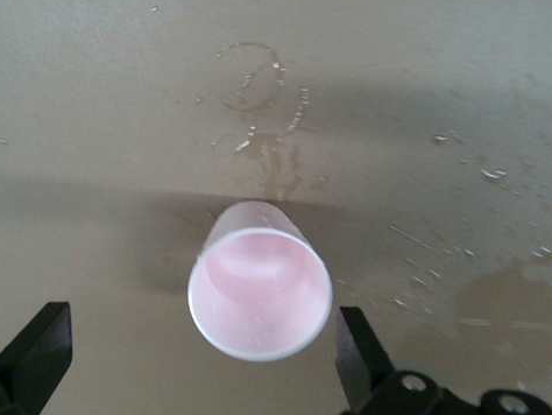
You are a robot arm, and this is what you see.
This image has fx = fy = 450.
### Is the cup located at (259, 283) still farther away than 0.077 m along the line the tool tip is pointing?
yep

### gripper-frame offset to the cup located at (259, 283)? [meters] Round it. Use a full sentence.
Move 0.03 m to the right, 0.04 m down and 0.15 m forward.

